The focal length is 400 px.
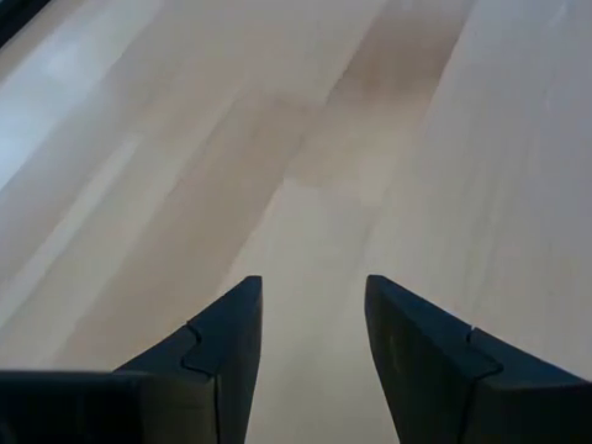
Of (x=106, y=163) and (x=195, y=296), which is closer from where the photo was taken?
(x=195, y=296)

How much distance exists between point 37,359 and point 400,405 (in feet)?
0.48

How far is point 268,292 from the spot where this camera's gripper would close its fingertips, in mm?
53

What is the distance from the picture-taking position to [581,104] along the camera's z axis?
0.19 m

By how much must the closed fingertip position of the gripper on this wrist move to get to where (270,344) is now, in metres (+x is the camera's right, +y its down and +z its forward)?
(-0.012, 0.026, 0.040)

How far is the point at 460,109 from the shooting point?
0.20 metres

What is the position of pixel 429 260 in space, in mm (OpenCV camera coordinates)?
(52, 15, 160)

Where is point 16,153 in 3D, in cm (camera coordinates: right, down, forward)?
(-15.9, -3.9, 21.5)

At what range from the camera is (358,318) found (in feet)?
0.50

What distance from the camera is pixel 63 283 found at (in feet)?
0.56

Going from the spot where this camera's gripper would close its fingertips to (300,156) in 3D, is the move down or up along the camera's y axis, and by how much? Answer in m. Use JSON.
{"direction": "up", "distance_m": 0.052}

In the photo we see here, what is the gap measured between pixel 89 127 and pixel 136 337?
0.422 feet

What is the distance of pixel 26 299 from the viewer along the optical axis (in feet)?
0.56

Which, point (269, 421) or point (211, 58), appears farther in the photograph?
point (211, 58)

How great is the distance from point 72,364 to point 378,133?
0.17 meters

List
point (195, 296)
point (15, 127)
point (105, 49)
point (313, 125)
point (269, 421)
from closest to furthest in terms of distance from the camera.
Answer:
point (269, 421)
point (195, 296)
point (313, 125)
point (15, 127)
point (105, 49)

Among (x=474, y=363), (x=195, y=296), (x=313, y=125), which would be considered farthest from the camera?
(x=313, y=125)

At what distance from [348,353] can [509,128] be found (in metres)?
0.12

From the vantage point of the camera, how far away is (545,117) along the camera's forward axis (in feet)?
0.61

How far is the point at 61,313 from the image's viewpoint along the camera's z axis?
0.16 m

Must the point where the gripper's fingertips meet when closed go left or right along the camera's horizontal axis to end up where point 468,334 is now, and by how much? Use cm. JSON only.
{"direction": "right", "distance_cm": 2.9}

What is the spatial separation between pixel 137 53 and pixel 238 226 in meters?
0.15

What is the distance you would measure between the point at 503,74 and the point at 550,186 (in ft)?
0.22

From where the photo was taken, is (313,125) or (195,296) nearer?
(195,296)

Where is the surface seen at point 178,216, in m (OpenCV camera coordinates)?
(-0.055, -0.003, 0.182)

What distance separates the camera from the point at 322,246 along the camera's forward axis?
0.17 m

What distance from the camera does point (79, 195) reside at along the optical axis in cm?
19.5
